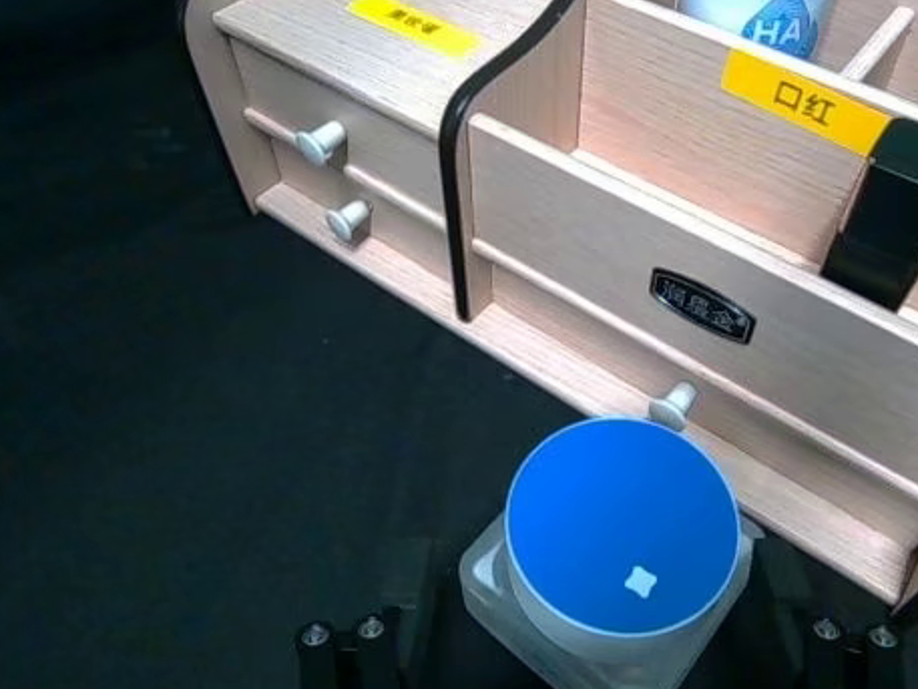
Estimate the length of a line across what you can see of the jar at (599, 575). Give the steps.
Physical size ≈ 6.9 cm
Edge pixels: (536, 671), (690, 440)
Size in pixels = √((690 - 536)² + (671 - 440)²) = 278 px
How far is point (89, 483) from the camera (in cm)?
24.1
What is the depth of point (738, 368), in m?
0.212
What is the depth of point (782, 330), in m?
0.192
